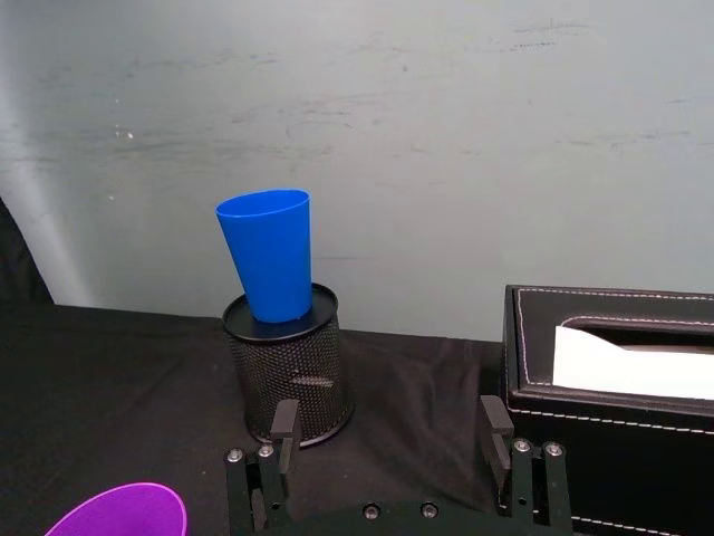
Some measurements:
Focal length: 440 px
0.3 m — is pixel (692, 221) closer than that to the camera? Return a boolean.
false
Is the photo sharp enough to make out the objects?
Yes, the objects are reasonably sharp and clearly lit.
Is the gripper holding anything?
No, its jaws are open and empty.
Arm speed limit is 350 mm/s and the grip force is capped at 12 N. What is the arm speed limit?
350 mm/s
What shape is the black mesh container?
A cylinder
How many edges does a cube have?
12 edges
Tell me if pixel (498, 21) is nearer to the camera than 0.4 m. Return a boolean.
false
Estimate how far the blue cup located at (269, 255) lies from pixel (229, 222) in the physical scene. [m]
0.032 m
